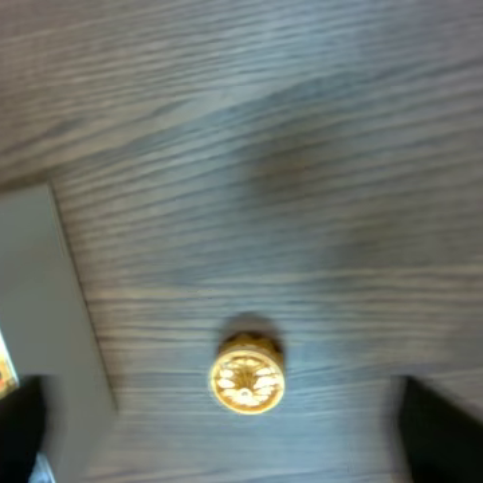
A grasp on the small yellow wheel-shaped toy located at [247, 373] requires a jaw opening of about 4.9 cm.
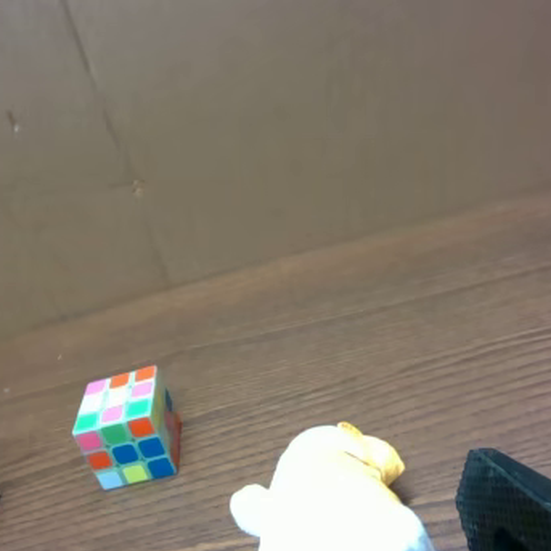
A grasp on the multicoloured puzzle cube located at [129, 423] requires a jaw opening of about 7.5 cm.
